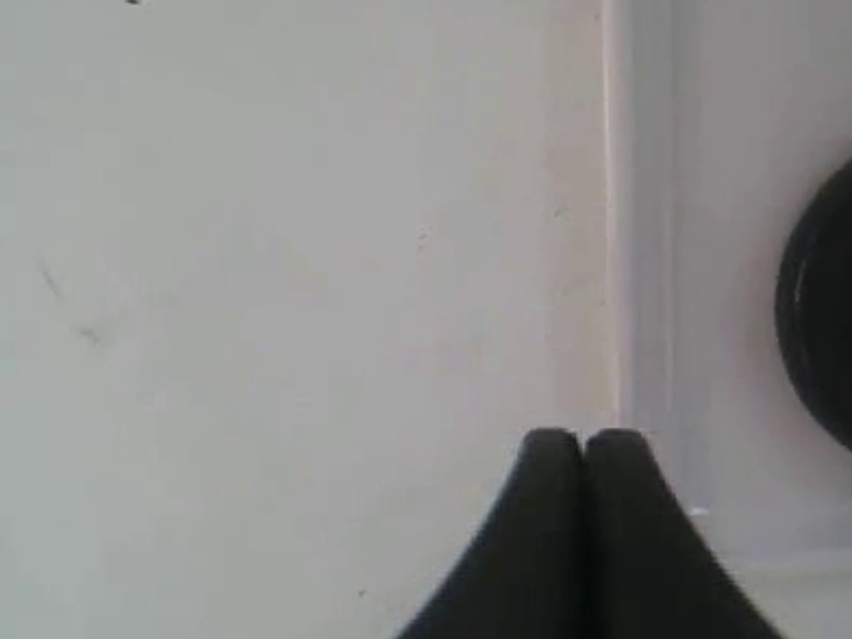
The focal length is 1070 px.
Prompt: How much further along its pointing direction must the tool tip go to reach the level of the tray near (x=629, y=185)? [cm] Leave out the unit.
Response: 16.0

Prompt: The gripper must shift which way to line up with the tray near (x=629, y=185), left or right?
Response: right

